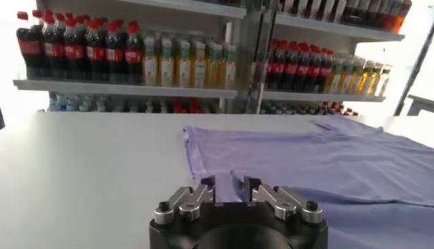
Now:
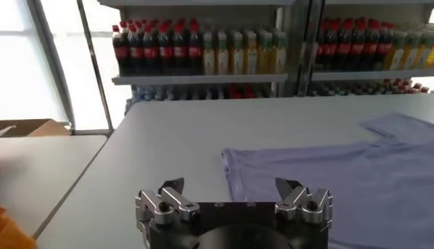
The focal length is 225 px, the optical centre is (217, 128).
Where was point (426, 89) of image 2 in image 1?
[357, 113]
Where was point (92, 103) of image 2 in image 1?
out of view
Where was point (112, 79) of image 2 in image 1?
[15, 82]
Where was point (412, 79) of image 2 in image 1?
[344, 104]
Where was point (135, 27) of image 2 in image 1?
[53, 19]
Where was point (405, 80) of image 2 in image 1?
[339, 104]
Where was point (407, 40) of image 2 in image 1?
[342, 66]
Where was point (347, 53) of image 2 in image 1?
[294, 73]
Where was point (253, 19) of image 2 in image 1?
[202, 31]
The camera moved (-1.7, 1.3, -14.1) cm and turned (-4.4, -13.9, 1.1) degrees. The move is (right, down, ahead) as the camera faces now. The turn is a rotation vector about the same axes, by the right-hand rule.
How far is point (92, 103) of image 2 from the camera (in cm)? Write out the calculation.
Match in image 1: out of view, so can't triangulate
Estimated depth ≈ 182.8 cm
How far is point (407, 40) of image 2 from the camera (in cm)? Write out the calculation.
Match in image 1: (342, 66)
Lens distortion: small
With the camera's turn undone = (342, 66) rotated by (4.4, 13.9, -1.1) degrees = (430, 29)
Shift in x = 430 - 407 = 23 px
Pixels from centre = 430 - 217 = 213 px
Depth = (focal length · move right - pixels from centre · move ahead) / shift = (225 · (-1.7) - 213 · (-14.1)) / 23 = (-382.5 - (-3003.3)) / 23 = 2620.8 / 23 = 113.9 cm
